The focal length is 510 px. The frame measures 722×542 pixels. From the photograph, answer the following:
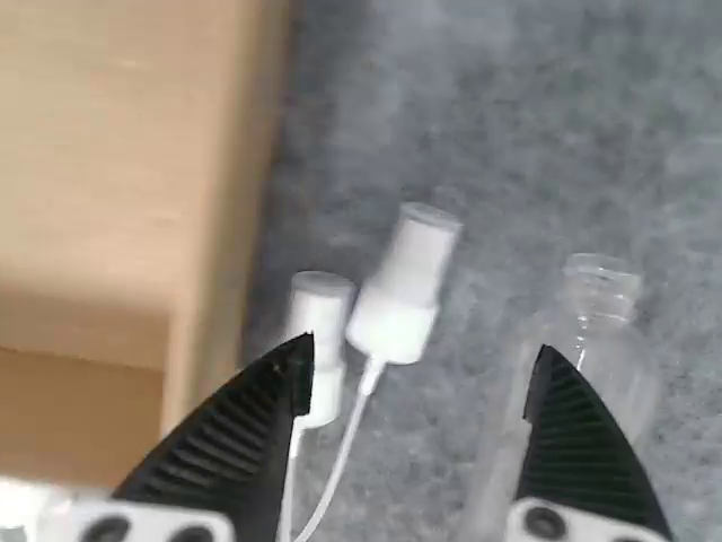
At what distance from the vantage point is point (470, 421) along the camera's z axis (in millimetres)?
168

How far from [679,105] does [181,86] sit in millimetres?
135

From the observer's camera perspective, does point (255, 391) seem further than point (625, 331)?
No

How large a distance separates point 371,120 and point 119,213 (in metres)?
0.080

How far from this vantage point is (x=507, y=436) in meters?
0.169

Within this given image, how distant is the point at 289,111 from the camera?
0.139 m

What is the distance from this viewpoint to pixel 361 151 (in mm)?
142

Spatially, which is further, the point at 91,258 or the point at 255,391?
the point at 91,258

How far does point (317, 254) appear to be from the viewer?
151 millimetres

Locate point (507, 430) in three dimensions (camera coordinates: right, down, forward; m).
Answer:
(0.045, 0.052, 0.168)

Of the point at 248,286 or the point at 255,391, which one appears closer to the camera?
the point at 255,391

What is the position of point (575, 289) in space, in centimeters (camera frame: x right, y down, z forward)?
(6.2, 0.5, 15.3)

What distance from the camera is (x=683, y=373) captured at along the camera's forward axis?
161 mm

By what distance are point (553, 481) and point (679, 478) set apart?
12.1 cm

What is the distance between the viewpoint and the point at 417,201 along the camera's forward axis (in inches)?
5.73

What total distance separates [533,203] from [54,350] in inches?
6.14

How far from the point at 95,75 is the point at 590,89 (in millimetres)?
135

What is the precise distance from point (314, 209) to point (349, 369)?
0.173 ft

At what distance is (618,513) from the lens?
0.260 feet

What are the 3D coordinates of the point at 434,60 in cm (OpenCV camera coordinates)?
(1.7, -5.6, 13.5)

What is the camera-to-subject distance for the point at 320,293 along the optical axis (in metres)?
0.148
